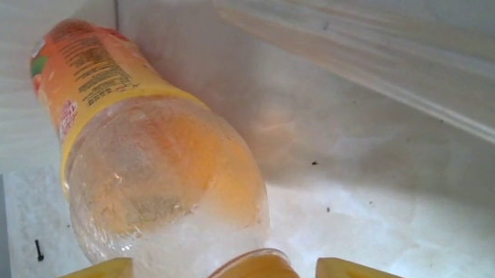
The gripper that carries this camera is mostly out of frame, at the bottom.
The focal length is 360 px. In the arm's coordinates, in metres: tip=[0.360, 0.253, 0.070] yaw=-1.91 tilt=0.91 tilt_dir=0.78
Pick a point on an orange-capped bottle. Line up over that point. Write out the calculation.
Orange-capped bottle: pixel (152, 182)
Where the gripper would land: (226, 276)
Gap right in the image ≈ -0.017 m
Gap up in the image ≈ 0.024 m
Image right, in the arm's axes = (cos(yaw), sin(yaw)) = (cos(-1.91), sin(-1.91)) = (-0.333, -0.943)
Image up, in the arm's axes = (-sin(yaw), cos(yaw)) = (0.943, -0.333)
Move = gap right · image right + gap up · image up = -0.017 · (-0.333, -0.943) + 0.024 · (0.943, -0.333) = (0.028, 0.008) m
Target = tip + move = (0.360, 0.253) + (0.028, 0.008) = (0.388, 0.261) m
Distance to move = √(0.028² + 0.008²) = 0.029 m
Lined up before the move (within 0.02 m)? 0.029 ≥ 0.02, so no
